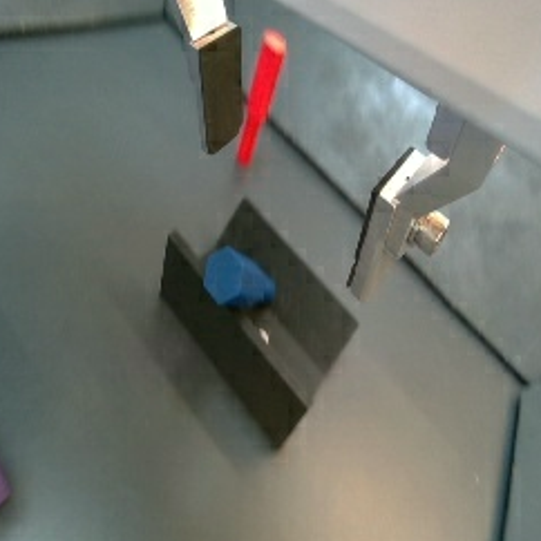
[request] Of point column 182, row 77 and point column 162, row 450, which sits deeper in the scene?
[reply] Point column 182, row 77, I'd say.
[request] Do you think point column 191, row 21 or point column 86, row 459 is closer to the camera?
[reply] Point column 191, row 21 is closest.
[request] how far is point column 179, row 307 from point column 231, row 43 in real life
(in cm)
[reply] Approximately 14.5 cm.
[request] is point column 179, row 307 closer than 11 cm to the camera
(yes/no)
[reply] No.
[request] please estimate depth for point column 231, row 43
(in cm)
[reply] Looks like 14.3 cm.
